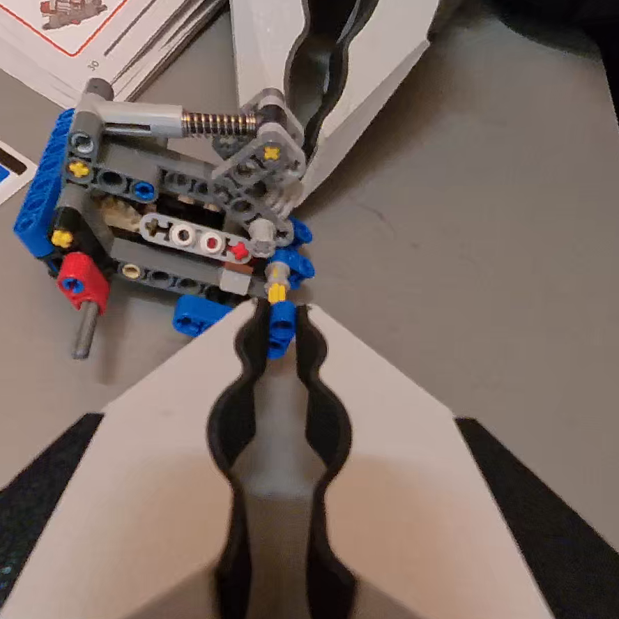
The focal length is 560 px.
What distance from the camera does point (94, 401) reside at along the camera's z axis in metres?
0.15

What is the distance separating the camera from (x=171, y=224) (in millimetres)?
153

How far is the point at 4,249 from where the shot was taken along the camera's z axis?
0.530ft

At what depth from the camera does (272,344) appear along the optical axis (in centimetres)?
14.9

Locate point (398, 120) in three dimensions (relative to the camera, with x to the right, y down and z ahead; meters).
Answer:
(0.036, -0.078, 0.253)

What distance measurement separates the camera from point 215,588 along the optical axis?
6.5 centimetres

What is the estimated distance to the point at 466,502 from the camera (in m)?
0.08

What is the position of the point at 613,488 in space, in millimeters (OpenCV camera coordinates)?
(106, 65, 199)

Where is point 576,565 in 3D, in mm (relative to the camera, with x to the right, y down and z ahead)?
(34, 33, 71)

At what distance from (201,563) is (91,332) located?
8.7cm

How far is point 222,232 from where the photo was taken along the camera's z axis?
0.511ft

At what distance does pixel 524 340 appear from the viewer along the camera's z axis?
21.7 cm

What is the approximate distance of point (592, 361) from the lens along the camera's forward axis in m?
0.23
